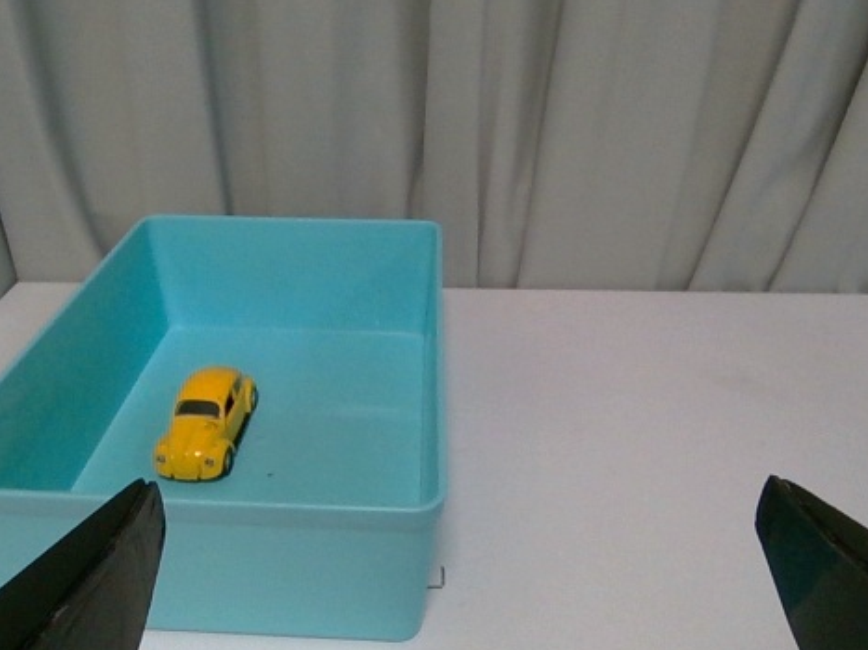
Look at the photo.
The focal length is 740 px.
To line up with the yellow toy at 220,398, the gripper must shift left.
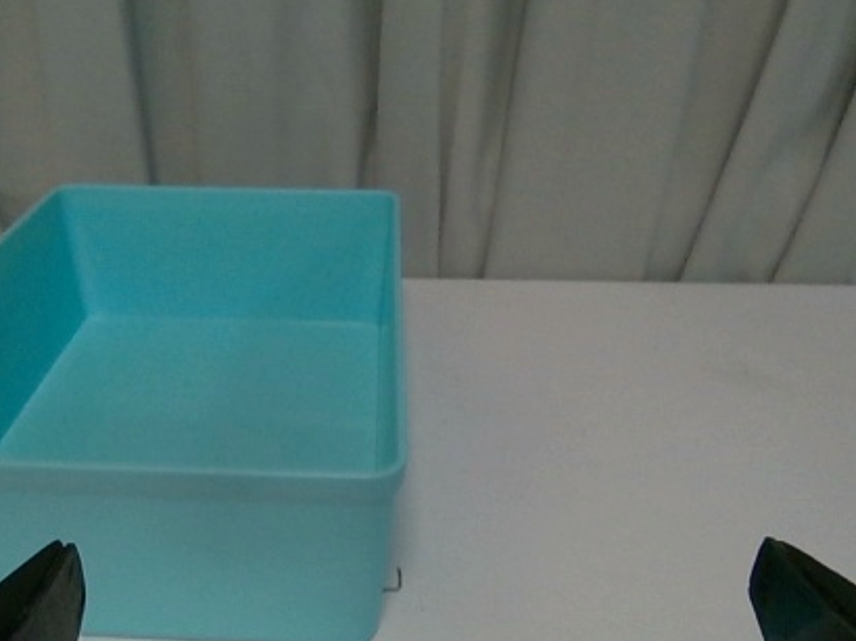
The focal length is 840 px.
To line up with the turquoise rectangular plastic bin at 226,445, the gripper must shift left.
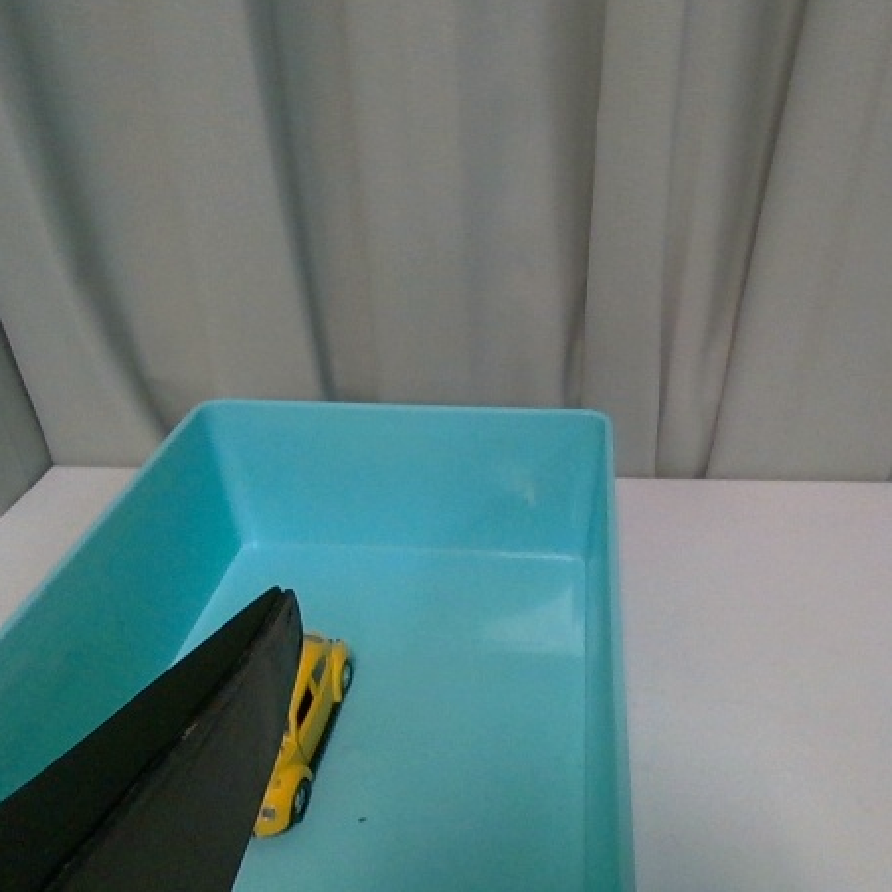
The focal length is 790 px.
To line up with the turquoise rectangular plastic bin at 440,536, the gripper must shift left.
